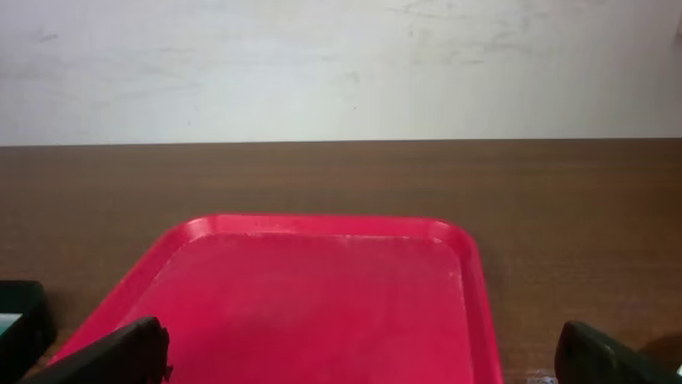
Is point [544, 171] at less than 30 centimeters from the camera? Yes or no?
no
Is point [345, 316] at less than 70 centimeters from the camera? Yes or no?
yes
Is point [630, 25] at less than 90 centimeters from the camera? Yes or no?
yes
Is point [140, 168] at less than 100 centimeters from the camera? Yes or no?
yes
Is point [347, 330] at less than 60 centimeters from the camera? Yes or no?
yes
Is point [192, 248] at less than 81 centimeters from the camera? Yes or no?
yes
